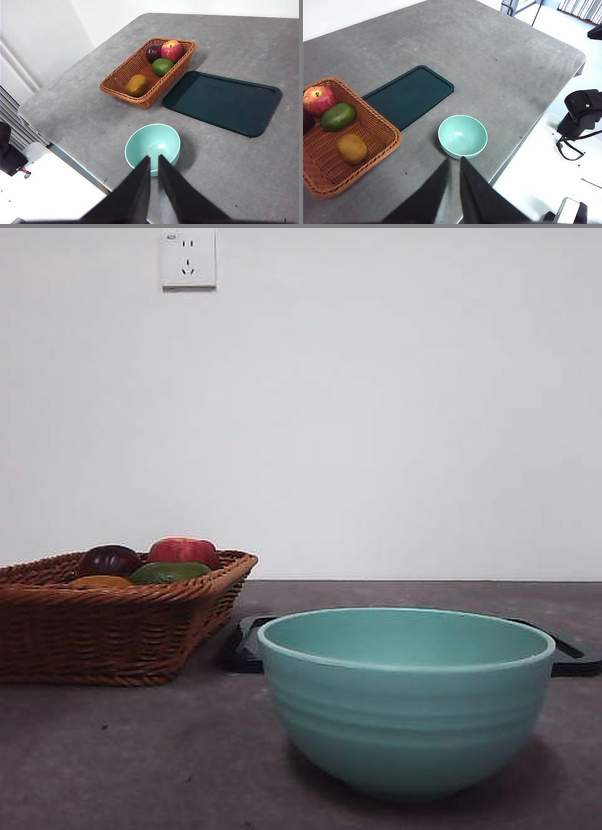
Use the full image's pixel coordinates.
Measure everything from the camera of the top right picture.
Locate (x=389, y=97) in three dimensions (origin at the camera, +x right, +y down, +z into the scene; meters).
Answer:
(-0.196, -0.044, 0.627)

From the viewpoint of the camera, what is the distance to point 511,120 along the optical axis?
631 mm

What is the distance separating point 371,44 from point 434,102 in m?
0.366

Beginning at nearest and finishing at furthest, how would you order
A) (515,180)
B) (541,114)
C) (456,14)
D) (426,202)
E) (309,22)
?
(426,202), (515,180), (541,114), (309,22), (456,14)

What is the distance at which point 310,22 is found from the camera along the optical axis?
2.393ft

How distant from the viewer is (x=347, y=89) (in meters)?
0.545

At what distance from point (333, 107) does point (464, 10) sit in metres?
0.826

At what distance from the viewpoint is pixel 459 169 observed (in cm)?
50.8

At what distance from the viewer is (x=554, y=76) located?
800mm

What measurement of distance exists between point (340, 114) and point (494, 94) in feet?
1.466

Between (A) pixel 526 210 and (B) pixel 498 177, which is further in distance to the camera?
(B) pixel 498 177

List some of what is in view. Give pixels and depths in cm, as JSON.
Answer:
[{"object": "bowl", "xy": [463, 136], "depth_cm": 56.3}]

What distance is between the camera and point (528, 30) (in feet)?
3.324

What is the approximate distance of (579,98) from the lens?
0.525 metres

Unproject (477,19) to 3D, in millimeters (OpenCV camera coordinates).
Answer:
(100, -445, 1019)

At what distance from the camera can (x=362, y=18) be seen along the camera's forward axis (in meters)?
0.875

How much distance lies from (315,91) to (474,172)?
536 mm

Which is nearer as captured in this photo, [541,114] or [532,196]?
[532,196]
